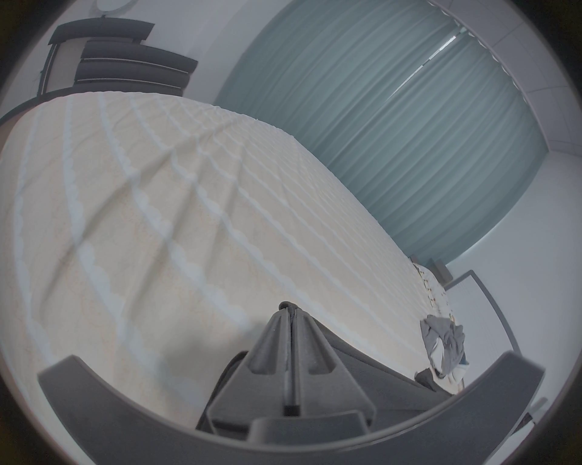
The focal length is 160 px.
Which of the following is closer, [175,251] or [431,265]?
[175,251]

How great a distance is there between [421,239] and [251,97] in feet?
7.697

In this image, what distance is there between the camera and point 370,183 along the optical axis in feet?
4.243

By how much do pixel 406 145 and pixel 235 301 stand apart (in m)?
1.599

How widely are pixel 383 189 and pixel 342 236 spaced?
46.52 inches

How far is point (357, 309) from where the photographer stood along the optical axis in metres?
0.256

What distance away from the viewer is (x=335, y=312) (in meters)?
0.217

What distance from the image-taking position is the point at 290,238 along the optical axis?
26.3cm

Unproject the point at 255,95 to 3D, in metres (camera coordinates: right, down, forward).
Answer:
(-0.371, -1.464, 1.333)

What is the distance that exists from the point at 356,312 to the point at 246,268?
20.9 cm

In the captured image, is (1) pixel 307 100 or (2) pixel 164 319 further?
(1) pixel 307 100

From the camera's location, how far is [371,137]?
113.4 centimetres

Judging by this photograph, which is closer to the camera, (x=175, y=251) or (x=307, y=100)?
(x=175, y=251)

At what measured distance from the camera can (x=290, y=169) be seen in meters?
0.499

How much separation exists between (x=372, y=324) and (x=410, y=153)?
4.804 feet

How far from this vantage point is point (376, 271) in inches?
16.89

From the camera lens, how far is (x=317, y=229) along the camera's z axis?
0.347 m

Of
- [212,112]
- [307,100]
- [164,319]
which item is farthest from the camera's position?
[307,100]

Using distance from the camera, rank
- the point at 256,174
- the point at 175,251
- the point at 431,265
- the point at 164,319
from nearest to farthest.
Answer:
the point at 164,319 → the point at 175,251 → the point at 256,174 → the point at 431,265

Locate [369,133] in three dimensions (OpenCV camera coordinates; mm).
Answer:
(687, -845, 1126)

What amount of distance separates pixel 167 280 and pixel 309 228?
0.264 metres

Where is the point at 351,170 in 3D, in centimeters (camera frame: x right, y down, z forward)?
(55.5, -56.0, 131.6)

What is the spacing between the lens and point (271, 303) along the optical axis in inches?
6.51
